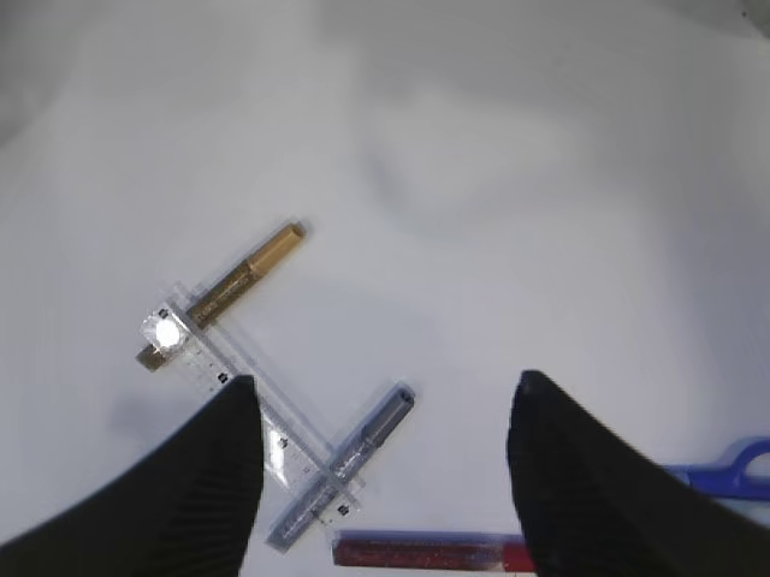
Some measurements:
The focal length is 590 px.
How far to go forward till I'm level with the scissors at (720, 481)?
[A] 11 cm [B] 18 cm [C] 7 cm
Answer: A
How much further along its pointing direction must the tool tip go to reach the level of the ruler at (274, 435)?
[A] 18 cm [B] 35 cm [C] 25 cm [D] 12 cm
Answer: A
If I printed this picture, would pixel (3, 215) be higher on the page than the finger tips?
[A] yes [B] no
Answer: A
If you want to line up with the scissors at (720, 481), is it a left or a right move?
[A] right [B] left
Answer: A
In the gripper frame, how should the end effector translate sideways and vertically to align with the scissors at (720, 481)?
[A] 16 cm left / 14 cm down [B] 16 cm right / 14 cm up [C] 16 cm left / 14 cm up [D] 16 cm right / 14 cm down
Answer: D
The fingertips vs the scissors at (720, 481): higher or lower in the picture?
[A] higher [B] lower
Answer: A
